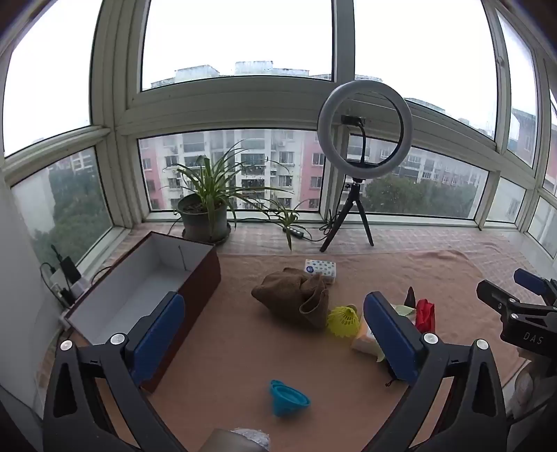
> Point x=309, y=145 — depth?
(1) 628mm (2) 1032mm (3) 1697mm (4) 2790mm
1
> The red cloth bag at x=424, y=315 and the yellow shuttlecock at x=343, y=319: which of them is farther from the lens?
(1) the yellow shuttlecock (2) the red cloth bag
1
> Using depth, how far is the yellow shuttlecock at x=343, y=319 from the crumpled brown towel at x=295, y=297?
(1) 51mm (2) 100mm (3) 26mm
2
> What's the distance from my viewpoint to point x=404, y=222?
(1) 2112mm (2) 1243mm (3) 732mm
3
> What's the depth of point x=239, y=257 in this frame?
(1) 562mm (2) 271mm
1
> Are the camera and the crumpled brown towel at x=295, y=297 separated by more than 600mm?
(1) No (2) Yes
1
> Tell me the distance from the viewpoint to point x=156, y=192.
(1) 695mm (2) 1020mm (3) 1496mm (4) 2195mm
1
